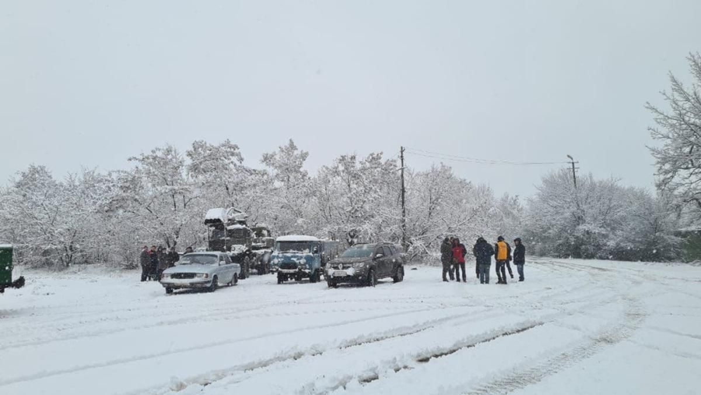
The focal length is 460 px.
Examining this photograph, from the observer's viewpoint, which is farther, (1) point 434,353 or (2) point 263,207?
(2) point 263,207

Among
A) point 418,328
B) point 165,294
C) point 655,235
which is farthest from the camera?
point 655,235

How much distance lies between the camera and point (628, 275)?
19.8 meters

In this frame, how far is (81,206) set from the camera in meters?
40.8

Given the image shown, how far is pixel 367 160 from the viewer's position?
39250mm

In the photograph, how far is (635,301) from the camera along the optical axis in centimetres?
1183

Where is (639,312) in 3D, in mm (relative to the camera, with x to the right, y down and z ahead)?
(6328, 2514, 10062)

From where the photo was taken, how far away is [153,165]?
38375 millimetres

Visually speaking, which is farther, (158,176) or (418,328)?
(158,176)

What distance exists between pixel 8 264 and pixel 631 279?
68.9 ft

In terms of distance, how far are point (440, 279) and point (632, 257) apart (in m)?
25.0

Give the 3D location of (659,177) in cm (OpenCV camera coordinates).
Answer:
(1790, -117, 2664)

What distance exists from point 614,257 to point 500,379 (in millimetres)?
38428

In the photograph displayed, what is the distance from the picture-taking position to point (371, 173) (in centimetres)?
3853

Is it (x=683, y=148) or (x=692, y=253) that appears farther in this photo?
(x=692, y=253)

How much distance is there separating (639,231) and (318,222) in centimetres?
2543

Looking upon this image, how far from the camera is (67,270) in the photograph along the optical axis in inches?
1457

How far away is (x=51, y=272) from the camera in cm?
3631

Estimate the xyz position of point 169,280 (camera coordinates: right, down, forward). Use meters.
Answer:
(-6.26, 2.87, 15.86)

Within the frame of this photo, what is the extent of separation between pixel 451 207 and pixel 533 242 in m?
18.9

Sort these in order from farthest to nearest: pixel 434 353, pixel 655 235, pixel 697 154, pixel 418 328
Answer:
pixel 655 235, pixel 697 154, pixel 418 328, pixel 434 353

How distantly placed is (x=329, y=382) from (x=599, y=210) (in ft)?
132

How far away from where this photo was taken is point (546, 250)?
4797 centimetres
